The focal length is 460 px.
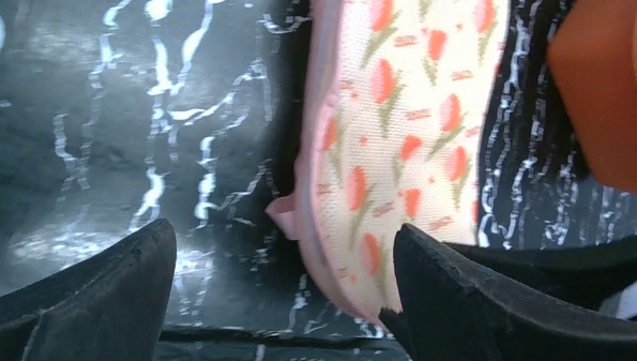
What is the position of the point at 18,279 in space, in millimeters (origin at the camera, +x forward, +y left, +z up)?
(232, 157, -52)

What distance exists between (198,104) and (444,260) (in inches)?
8.24

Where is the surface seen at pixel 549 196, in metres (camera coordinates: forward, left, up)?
(0.549, -0.266, -0.019)

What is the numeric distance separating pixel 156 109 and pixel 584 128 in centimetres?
47.5

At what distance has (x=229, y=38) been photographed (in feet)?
0.942

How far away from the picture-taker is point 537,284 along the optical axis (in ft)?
0.802

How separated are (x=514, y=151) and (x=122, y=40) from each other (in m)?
0.399

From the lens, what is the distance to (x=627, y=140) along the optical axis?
19.34 inches

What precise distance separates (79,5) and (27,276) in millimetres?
146

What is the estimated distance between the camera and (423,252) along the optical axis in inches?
4.79

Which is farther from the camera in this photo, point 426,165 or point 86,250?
point 426,165

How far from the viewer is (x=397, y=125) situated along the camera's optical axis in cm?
33.1

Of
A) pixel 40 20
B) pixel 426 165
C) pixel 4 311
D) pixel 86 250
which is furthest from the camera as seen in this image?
pixel 426 165

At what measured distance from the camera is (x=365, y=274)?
1.034 feet

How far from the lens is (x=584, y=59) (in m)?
0.463

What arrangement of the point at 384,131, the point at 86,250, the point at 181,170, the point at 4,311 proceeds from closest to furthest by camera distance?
the point at 4,311
the point at 86,250
the point at 181,170
the point at 384,131

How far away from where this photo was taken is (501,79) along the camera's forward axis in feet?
1.528

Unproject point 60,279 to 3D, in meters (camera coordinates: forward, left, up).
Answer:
(0.093, 0.054, -0.021)

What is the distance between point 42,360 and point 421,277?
88mm

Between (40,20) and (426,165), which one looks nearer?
(40,20)

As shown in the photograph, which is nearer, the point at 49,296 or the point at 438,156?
the point at 49,296

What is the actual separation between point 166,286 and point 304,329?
23.0 centimetres

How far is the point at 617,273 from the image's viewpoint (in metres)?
0.212
